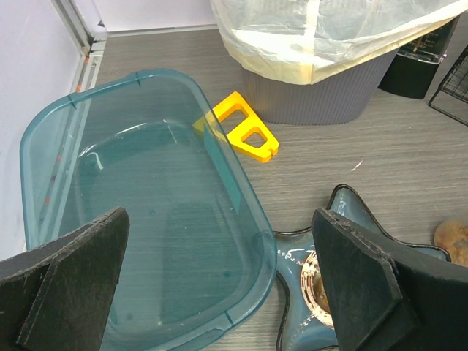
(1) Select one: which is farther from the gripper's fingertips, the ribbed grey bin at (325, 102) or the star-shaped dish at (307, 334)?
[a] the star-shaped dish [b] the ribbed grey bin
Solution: b
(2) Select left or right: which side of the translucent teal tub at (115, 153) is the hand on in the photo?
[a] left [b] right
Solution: b
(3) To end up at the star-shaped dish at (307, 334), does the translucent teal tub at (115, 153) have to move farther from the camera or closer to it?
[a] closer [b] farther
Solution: a
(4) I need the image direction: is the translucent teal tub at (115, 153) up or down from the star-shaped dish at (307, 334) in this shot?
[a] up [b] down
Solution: a
